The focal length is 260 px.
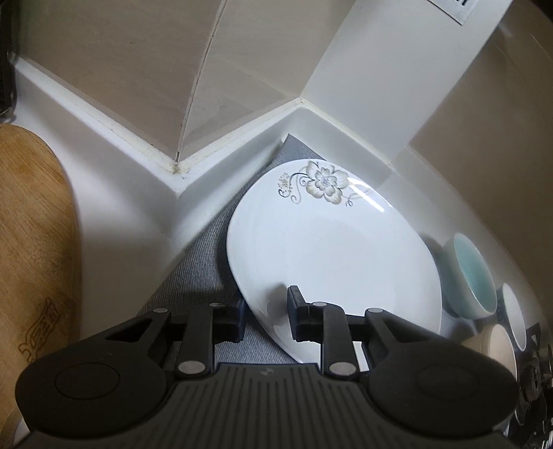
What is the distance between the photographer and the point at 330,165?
0.822 ft

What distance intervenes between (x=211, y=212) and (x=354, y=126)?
218 mm

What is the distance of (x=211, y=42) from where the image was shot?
0.09 meters

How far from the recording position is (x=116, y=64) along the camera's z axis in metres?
0.11

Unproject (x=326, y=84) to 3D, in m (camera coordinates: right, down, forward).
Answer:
(0.069, -0.178, 0.277)

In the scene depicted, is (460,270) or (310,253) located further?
(460,270)

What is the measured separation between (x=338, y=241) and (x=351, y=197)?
0.178 feet

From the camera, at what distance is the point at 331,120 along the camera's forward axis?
300mm

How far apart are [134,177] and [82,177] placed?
67 mm

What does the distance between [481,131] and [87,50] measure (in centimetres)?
54.7

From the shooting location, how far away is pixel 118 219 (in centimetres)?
16.6

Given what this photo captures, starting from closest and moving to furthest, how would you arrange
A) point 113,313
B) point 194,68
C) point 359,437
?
point 359,437, point 194,68, point 113,313

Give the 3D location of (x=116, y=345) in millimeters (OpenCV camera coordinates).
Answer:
(-47, 36, 62)

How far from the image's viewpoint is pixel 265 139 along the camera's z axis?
0.24m

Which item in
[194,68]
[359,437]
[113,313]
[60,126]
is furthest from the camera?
[60,126]

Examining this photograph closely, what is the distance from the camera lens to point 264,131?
223 millimetres

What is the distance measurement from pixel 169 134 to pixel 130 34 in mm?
69

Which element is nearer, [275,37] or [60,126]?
[275,37]

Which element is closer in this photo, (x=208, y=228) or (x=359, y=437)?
(x=359, y=437)

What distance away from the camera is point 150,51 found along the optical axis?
0.330 ft

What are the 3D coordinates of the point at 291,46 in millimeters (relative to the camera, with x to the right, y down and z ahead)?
(16, -142, 163)

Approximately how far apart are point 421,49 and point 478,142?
250mm

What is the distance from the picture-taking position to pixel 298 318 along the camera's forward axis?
0.10 metres
